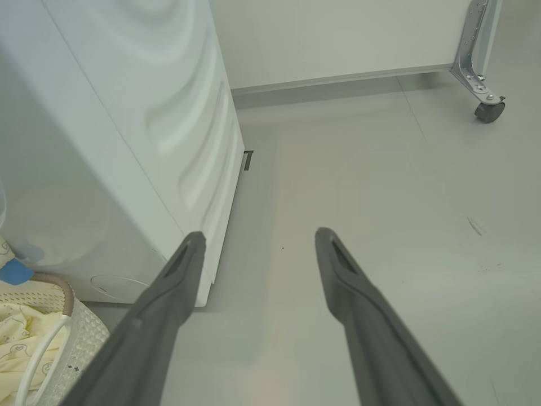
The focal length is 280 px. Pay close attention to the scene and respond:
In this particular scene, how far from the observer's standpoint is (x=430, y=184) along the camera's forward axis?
0.58 meters

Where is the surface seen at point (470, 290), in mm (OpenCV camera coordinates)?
(317, 138, 437)

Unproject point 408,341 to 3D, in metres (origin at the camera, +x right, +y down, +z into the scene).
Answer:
(0.033, 0.033, 0.066)

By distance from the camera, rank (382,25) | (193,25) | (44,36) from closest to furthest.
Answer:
1. (44,36)
2. (193,25)
3. (382,25)

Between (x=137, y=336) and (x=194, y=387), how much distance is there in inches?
16.33

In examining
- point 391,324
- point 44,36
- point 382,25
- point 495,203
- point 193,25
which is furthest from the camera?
point 382,25

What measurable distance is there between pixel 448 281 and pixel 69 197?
538 millimetres

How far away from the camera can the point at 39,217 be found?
0.28 m

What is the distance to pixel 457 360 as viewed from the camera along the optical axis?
37.8 cm

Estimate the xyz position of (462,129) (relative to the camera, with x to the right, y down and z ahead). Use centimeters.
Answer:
(47.4, -18.1, 68.1)

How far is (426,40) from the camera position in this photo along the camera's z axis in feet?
2.24

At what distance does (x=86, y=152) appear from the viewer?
0.22 metres

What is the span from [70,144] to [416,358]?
253 mm

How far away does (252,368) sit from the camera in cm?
40.0

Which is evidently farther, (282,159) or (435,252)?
(282,159)

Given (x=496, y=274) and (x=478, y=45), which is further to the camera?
(x=478, y=45)

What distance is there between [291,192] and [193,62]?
1.072ft

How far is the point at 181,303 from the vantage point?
8.1 centimetres

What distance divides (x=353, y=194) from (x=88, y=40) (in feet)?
1.69

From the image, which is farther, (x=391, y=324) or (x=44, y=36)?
(x=44, y=36)

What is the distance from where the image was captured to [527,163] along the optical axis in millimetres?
582

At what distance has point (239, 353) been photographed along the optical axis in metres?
0.42

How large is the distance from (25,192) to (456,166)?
742 millimetres
